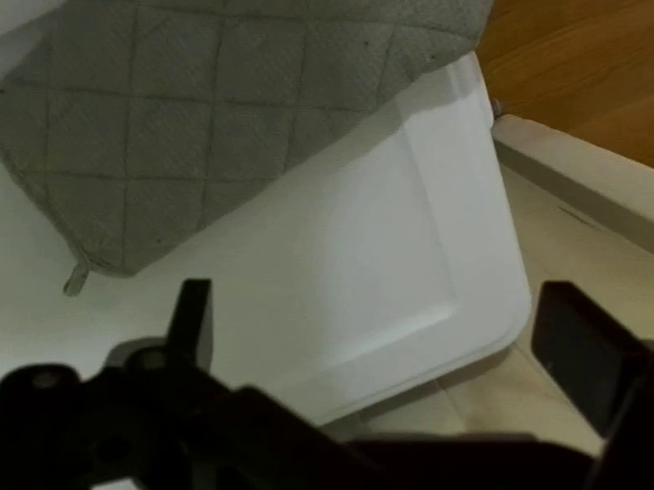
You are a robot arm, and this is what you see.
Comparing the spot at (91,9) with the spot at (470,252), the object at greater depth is the spot at (470,252).
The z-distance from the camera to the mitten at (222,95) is 36.0 cm.
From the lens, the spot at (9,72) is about 33.2 cm away.
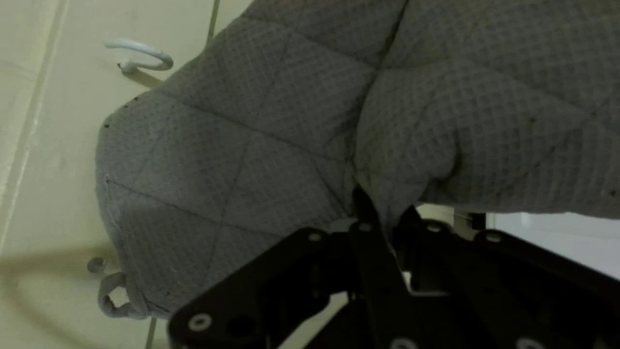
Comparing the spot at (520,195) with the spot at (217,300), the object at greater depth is the spot at (520,195).
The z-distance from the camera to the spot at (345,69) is 14.9 cm.
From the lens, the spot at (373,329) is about 7.4 cm away.
